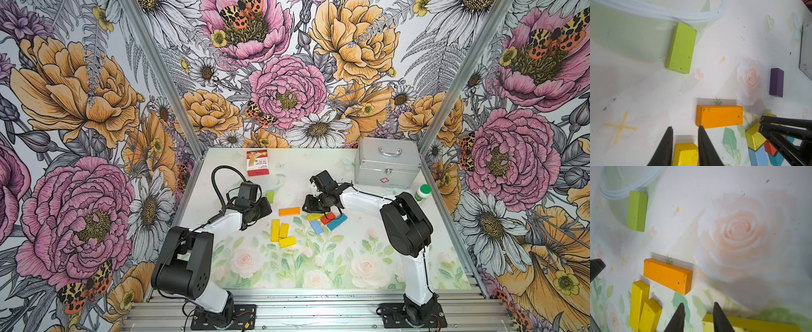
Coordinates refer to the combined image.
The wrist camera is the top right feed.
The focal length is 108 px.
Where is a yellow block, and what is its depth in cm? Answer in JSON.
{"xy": [686, 155], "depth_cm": 13.6}
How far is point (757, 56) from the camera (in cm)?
24.0
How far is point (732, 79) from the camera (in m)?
0.20
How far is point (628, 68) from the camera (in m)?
0.12
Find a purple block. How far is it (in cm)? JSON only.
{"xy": [776, 82], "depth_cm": 24.5}
